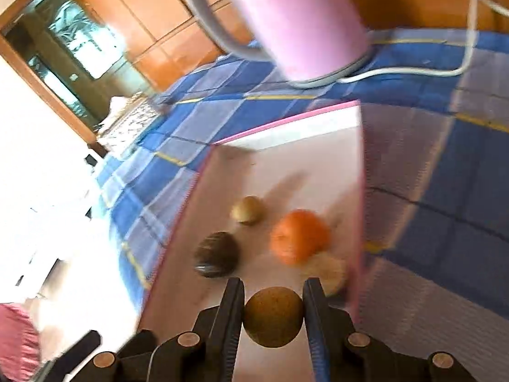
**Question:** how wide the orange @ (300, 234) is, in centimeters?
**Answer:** Around 4.2 centimeters, I'd say.

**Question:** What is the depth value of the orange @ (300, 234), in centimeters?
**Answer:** Roughly 18.8 centimeters.

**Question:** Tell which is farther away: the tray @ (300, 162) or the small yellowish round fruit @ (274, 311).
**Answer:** The tray is the farther one.

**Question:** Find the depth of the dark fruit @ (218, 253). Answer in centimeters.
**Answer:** 23.7 centimeters from the camera.

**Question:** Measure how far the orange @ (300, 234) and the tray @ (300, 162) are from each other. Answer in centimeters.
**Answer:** Best guess: 11.9 centimeters.

